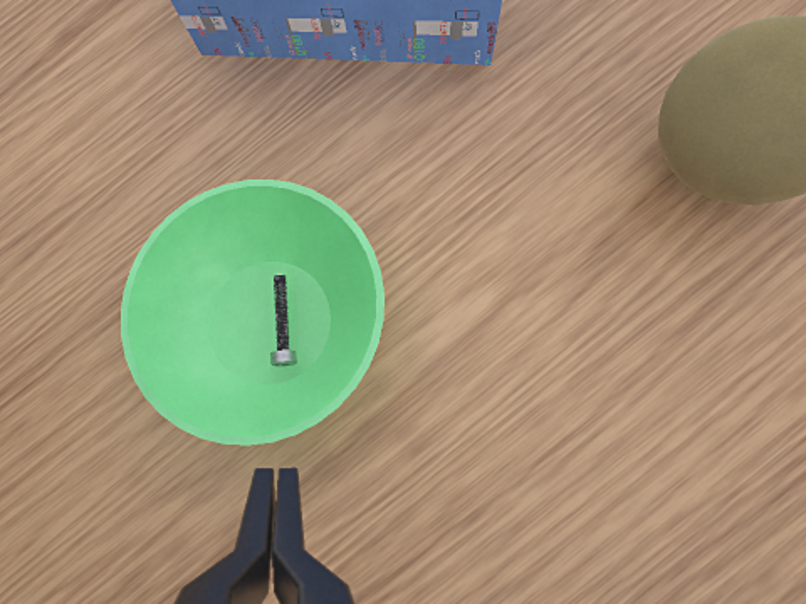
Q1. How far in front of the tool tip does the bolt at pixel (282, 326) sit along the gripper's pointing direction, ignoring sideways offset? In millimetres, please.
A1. Roughly 112 mm

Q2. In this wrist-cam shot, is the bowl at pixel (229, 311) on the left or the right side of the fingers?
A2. Left

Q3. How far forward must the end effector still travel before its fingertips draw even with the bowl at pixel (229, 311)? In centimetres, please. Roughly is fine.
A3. Roughly 13 cm

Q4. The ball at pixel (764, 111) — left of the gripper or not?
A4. No

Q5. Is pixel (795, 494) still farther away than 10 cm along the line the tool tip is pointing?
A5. No

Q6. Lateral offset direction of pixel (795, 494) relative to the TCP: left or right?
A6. Right

